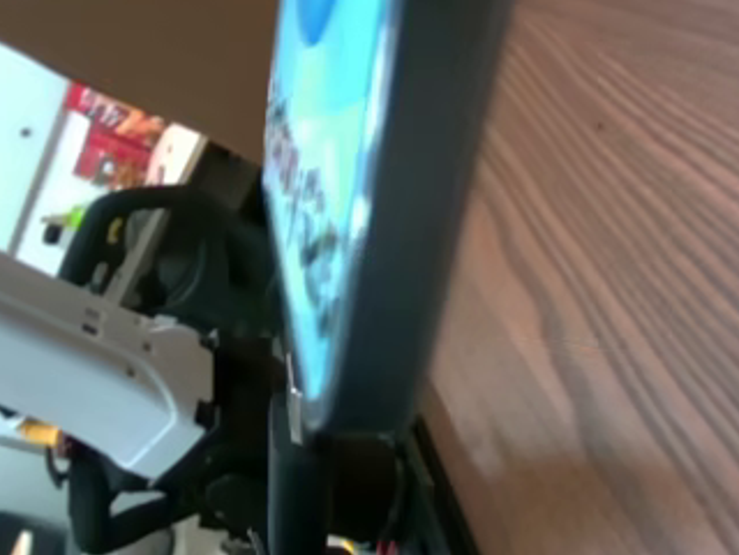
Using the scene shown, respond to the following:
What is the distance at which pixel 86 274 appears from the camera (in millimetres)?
1909

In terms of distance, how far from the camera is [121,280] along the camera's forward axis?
1936 mm

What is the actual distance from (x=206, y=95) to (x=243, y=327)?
1.218 meters

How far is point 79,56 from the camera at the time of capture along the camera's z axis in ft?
2.434

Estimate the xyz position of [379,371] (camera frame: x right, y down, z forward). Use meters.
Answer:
(0.001, 0.007, 0.052)

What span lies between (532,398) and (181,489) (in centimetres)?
18.8

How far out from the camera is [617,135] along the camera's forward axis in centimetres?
42.0

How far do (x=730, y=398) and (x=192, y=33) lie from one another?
64.1cm

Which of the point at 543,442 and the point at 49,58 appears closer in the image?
the point at 543,442

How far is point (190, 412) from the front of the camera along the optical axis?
33.9 centimetres

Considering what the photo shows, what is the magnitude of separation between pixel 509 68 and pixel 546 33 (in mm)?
35

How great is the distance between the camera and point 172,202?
1.749m

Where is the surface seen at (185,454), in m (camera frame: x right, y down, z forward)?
(-0.087, 0.083, 0.344)

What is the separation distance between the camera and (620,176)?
407mm

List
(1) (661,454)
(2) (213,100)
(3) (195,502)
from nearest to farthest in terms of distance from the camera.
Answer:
(1) (661,454) → (3) (195,502) → (2) (213,100)

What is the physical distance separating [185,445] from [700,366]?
0.228 meters

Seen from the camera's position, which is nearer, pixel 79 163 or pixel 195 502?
pixel 195 502

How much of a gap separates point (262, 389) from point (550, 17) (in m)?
0.316

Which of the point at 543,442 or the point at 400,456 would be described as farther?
the point at 400,456

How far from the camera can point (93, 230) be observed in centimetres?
178.9

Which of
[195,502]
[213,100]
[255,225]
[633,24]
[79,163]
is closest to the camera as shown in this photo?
[195,502]

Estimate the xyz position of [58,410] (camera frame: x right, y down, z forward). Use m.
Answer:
(-0.140, 0.060, 0.322)

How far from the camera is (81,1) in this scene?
2.366ft
